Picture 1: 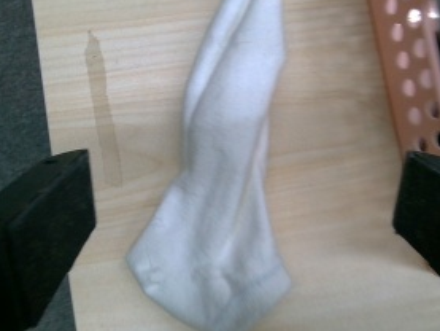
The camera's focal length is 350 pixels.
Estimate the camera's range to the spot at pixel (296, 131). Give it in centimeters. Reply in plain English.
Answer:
19.9 centimeters from the camera.
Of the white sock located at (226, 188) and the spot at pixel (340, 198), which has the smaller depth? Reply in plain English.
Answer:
Looks like the white sock located at (226, 188).
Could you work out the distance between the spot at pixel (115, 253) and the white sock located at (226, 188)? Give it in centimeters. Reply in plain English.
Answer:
It comes to 7.6 centimeters.
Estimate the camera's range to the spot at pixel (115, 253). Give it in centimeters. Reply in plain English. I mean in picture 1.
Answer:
It's 19.0 centimeters away.
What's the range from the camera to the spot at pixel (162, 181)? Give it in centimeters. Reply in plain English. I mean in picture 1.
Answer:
Close to 19.4 centimeters.
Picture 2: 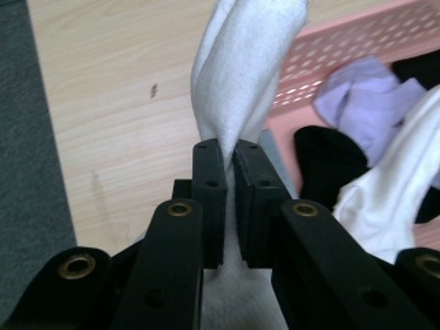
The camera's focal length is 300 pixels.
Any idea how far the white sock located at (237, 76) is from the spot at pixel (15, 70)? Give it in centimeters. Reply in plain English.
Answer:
Just about 116.9 centimeters.
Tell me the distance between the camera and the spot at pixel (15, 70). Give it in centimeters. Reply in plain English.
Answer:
Approximately 99.4 centimeters.
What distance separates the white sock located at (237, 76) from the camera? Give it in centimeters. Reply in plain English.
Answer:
Around 11.8 centimeters.
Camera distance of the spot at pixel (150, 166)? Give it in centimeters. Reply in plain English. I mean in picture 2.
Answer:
The camera is 29.4 centimeters from the spot at pixel (150, 166).
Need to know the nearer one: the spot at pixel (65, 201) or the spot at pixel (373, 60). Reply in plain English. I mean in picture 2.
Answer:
I'd say the spot at pixel (373, 60).
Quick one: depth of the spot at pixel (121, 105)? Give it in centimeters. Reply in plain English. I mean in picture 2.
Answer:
It's roughly 30.6 centimeters from the lens.
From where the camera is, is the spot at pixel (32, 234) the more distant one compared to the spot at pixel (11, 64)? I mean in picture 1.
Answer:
No
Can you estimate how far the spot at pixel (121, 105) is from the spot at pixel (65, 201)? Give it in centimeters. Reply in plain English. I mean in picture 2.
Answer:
Somewhere around 73.4 centimeters.
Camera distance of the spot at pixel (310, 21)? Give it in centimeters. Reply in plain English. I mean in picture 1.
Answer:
Approximately 20.4 centimeters.
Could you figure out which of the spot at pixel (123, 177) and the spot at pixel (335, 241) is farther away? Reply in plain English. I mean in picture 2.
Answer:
The farther one is the spot at pixel (123, 177).
